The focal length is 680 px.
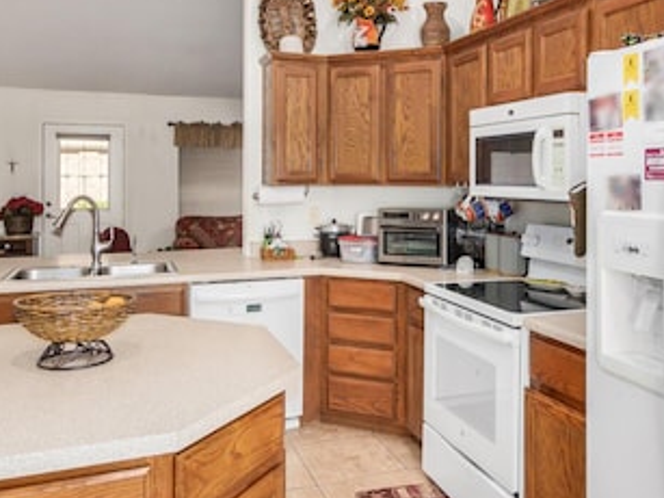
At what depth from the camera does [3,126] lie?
24.8ft

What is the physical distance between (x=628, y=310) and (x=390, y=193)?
2504 mm

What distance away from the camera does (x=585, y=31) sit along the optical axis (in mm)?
2465

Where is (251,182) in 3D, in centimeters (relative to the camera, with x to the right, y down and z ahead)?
(-48, -41, 412)

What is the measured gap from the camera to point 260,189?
4.10m

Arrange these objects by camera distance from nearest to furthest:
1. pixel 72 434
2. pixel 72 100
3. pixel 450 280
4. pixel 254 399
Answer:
pixel 72 434, pixel 254 399, pixel 450 280, pixel 72 100

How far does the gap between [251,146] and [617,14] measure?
2354 mm

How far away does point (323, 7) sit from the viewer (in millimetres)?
4031

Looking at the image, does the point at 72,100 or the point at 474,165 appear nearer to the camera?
the point at 474,165

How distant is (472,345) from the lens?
2.63 metres

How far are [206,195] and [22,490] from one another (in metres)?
7.30

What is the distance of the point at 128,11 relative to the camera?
5.71 meters

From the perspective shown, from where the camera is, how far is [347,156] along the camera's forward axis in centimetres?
381

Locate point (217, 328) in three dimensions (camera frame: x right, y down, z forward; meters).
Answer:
(-0.34, 0.23, 2.13)

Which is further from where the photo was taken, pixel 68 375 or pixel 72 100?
pixel 72 100

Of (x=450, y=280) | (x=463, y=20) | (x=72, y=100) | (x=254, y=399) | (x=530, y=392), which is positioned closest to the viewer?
(x=254, y=399)

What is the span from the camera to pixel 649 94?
5.12 ft

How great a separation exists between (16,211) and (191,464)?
21.7 feet

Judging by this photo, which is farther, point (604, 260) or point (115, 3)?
point (115, 3)

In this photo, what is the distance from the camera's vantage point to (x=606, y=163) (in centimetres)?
172

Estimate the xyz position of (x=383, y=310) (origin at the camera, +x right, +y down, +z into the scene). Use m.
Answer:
(0.27, 0.30, 3.50)

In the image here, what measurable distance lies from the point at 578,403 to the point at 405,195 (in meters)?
2.22

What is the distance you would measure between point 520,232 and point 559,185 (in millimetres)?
846
